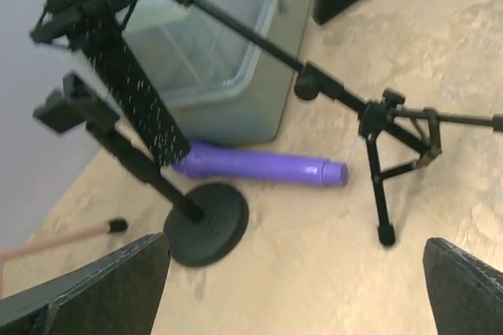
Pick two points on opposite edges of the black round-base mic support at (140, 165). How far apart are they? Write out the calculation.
True span ≈ 23.3 cm
Edges: (57, 89), (232, 249)
Span in the image = √((232 − 57)² + (249 − 89)²) = 237 px
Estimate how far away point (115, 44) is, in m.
0.377
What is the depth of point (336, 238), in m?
0.447
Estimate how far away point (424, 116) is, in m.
0.395
